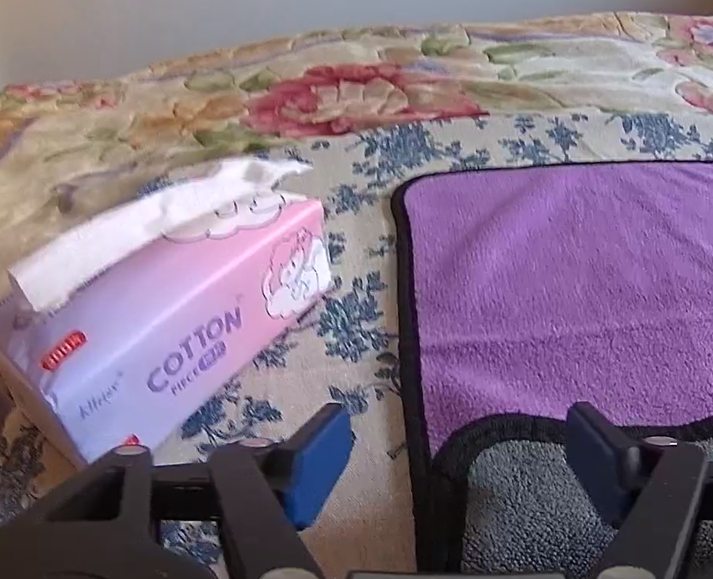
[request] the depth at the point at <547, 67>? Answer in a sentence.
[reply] The z-distance from the camera to the point at <547, 67> is 70 cm.
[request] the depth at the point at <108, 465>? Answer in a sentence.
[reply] The z-distance from the camera to the point at <108, 465> is 10 cm.
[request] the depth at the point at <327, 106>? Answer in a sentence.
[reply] The z-distance from the camera to the point at <327, 106> is 63 cm.
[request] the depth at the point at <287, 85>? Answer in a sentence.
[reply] The z-distance from the camera to the point at <287, 85> is 70 cm.
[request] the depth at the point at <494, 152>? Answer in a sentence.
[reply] The z-distance from the camera to the point at <494, 152> is 44 cm.
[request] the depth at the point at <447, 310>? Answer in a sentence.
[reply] The z-distance from the camera to the point at <447, 310> is 27 cm.
